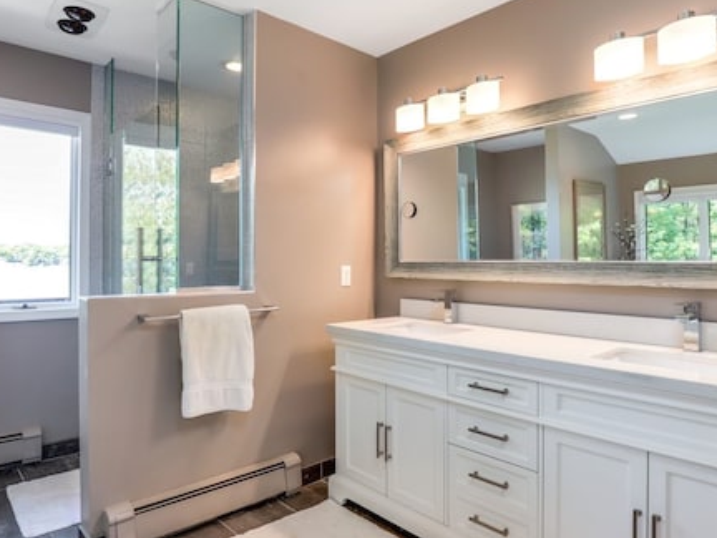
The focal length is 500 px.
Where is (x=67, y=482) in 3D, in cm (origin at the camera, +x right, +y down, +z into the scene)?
(-154, 113, 266)

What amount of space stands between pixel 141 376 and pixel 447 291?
151 centimetres

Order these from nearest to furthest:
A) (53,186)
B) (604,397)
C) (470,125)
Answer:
(604,397) → (470,125) → (53,186)

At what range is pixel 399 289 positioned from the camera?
2955 millimetres

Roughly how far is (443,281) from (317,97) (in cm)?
123

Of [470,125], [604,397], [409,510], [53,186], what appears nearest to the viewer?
[604,397]

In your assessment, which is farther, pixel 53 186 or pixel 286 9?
pixel 53 186

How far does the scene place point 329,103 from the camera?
2792mm

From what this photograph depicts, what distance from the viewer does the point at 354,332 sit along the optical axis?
2.37m

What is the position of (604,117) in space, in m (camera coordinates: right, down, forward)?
(1.03, -0.64, 2.09)

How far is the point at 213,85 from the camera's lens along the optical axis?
2.40 m

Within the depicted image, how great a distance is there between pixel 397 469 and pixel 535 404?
76cm

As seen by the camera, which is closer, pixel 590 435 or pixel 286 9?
pixel 590 435

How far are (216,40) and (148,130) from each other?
65cm

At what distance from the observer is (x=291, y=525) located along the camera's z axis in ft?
7.38

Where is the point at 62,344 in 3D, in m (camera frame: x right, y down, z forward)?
(-1.82, 0.46, 3.06)

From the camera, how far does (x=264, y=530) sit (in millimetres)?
2209

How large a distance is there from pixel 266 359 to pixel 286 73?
149 centimetres

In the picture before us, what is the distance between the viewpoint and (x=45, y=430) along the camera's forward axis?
3005 mm

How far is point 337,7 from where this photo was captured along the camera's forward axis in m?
2.44

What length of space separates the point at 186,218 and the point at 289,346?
2.79 feet

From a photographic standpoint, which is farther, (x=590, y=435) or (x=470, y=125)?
(x=470, y=125)

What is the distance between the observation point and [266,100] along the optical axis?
8.27 feet
